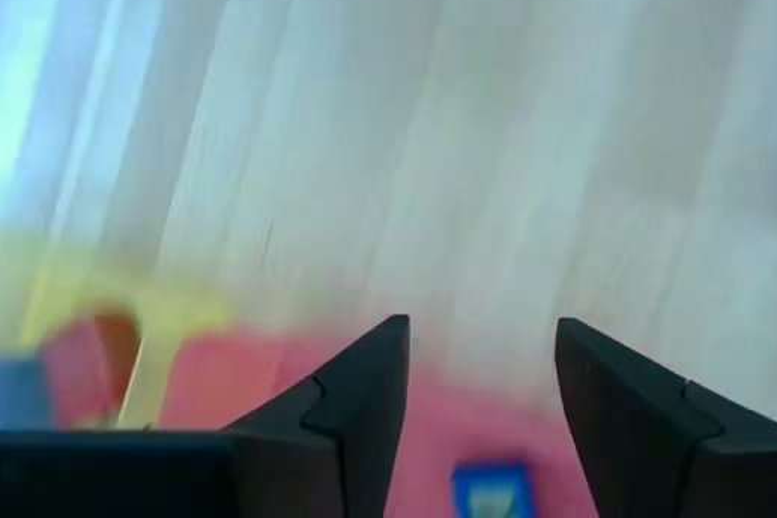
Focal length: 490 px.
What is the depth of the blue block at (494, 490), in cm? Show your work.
Physical size ~ 3.5 cm
Opposite edges: (453, 490), (531, 490)
Size in the image = 531 - 453 = 78 px
Depth = focal length * physical size / size in the image = 490 * 3.5 / 78 = 22.0 cm
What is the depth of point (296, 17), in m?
0.28
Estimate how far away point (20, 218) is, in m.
0.33
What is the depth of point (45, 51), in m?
0.34
